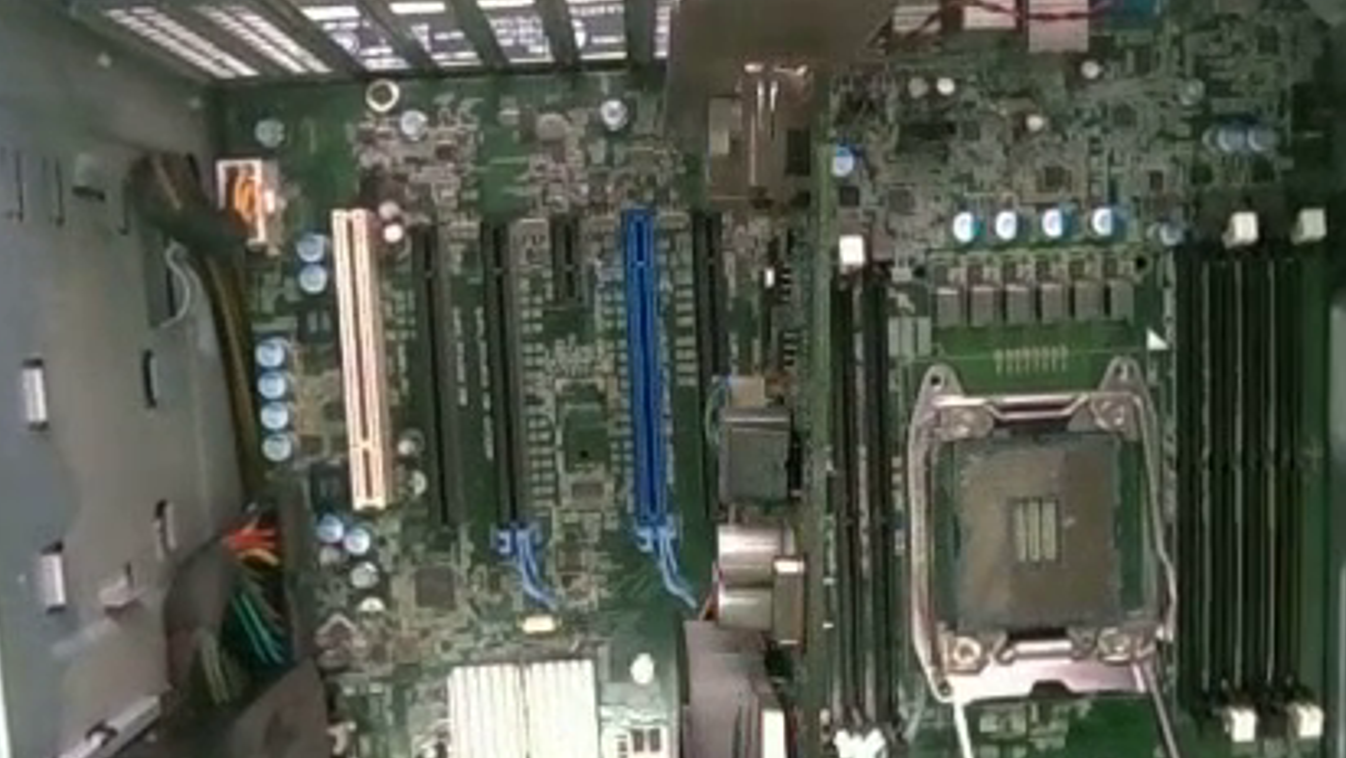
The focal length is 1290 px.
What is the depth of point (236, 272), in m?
0.372
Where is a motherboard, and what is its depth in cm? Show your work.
Pixel: (553, 361)
Opposite edges: (270, 476), (1325, 462)
Size in pixels = √((1325 − 270)² + (476 − 462)²) = 1055 px
Physical size ≈ 31.9 cm
Distance from the camera = focal length × physical size / size in pixels = 1290 × 31.9 / 1055 = 39.0 cm
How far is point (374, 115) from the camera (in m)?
0.374
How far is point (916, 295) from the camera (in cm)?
38.3
